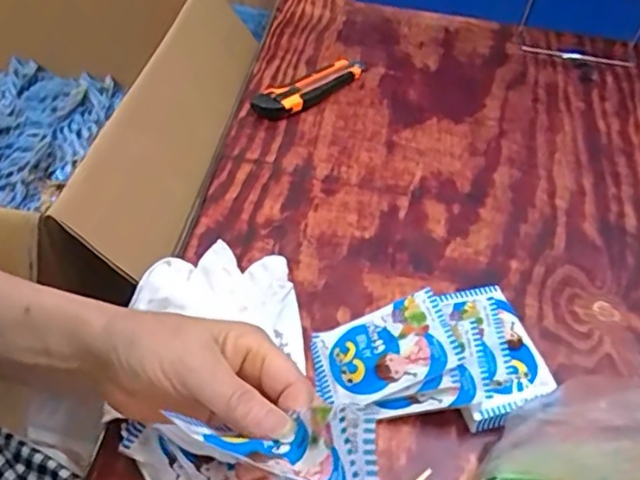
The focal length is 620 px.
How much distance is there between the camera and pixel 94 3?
2.603ft

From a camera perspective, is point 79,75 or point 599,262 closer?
point 599,262

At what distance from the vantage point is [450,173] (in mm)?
637

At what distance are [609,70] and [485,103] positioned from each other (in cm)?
19.9

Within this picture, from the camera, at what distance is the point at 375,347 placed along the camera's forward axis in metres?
0.456

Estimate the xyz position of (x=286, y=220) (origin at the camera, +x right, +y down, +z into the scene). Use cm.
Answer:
(-3.1, -1.8, 57.3)

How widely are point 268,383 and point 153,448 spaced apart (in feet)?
0.400

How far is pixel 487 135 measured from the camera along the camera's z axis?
683 millimetres

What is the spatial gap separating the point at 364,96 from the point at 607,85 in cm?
31.6

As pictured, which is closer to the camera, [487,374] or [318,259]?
[487,374]

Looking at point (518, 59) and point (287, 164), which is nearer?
point (287, 164)

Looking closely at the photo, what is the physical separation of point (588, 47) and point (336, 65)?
348 mm

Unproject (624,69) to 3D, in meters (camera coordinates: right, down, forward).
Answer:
(0.385, -0.216, 0.794)

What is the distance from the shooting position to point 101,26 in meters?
0.810

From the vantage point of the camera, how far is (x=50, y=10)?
81.3cm

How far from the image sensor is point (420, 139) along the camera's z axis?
664 millimetres

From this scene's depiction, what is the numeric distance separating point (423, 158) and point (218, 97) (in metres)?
0.228

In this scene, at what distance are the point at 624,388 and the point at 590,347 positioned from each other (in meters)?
0.132

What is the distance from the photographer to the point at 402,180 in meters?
0.622

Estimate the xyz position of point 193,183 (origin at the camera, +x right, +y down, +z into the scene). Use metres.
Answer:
(-0.122, -0.054, 0.590)

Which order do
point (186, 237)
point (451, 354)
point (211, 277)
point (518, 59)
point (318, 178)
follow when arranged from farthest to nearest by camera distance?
point (518, 59), point (318, 178), point (186, 237), point (211, 277), point (451, 354)

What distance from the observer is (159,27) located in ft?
2.559

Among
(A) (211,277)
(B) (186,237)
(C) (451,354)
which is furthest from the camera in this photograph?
(B) (186,237)
